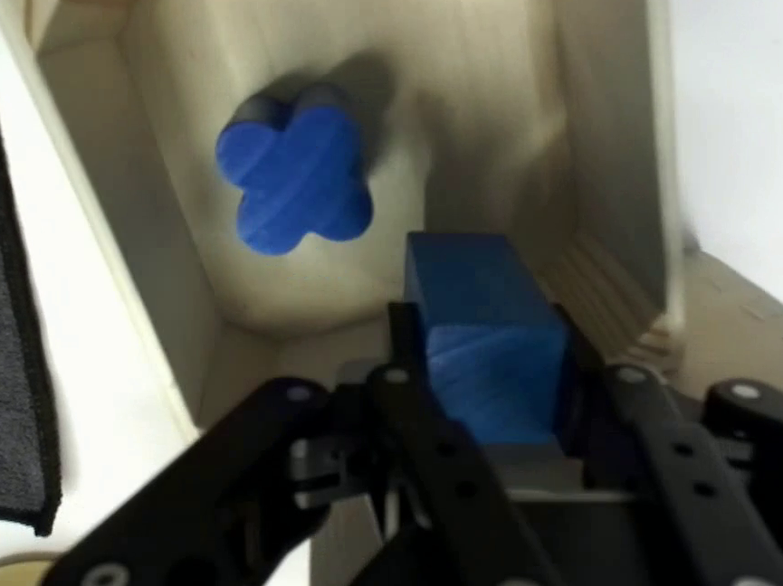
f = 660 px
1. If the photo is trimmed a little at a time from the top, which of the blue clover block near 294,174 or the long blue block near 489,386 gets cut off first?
The blue clover block.
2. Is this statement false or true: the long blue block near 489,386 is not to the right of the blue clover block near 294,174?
False.
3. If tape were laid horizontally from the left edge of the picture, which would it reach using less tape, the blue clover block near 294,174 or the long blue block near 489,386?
The blue clover block.
